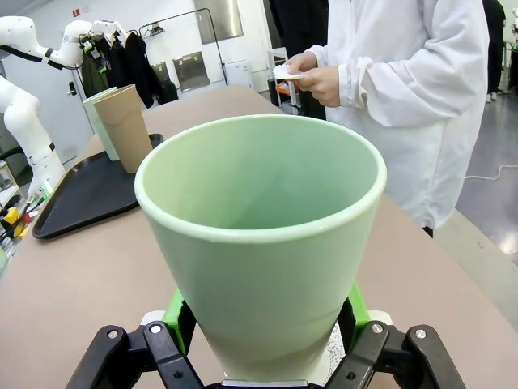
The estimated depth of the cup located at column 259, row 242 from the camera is 60 mm.
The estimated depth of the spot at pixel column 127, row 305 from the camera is 266 mm.
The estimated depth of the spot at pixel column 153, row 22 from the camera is 3319 mm.
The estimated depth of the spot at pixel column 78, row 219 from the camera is 419 mm.
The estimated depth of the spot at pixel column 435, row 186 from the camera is 554 mm.
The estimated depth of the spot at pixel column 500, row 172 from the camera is 1724 mm.
